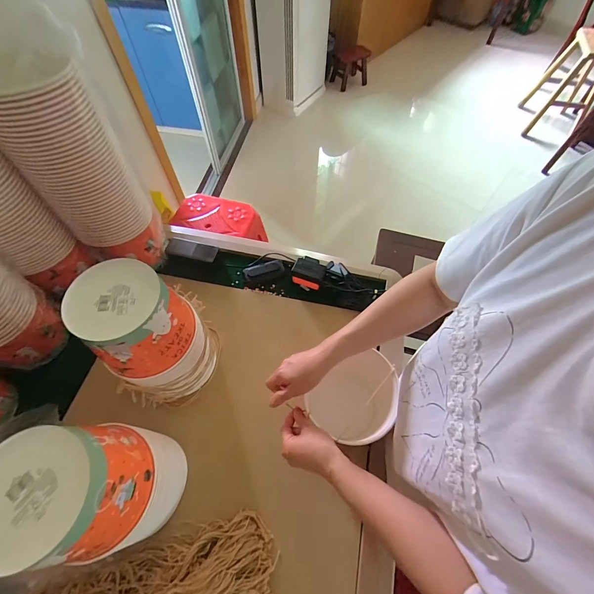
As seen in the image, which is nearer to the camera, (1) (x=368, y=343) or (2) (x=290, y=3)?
(1) (x=368, y=343)

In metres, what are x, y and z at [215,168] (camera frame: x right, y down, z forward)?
(-0.590, -0.934, 2.214)

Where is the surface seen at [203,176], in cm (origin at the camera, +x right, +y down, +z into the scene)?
(-68.3, -88.5, 223.6)

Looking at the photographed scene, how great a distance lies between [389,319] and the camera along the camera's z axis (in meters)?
0.460

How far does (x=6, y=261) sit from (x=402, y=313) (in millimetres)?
695

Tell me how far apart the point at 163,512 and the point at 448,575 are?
0.435 meters

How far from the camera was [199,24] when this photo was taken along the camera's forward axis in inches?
65.18

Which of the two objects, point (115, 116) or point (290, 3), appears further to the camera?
point (290, 3)

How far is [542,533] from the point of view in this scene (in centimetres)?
21.1

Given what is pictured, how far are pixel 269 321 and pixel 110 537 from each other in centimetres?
46.7

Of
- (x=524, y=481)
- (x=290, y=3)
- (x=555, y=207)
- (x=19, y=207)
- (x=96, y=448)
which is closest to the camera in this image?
(x=524, y=481)

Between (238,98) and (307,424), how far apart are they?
8.132 feet

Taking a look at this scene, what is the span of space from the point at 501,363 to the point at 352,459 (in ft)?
0.906

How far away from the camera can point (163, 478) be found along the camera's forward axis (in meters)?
0.534

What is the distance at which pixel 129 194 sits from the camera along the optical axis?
0.625 meters

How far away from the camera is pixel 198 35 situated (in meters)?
1.687

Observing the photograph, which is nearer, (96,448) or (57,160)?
(96,448)

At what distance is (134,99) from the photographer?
115.2cm

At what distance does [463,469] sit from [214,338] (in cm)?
54.6

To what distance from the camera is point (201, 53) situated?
70.12 inches

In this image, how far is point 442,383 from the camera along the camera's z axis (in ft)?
1.137

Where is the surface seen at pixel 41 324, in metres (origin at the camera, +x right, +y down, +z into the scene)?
(-0.500, 0.054, 0.598)

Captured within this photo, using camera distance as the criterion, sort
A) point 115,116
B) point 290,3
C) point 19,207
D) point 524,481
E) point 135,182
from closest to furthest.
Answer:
point 524,481, point 19,207, point 135,182, point 115,116, point 290,3
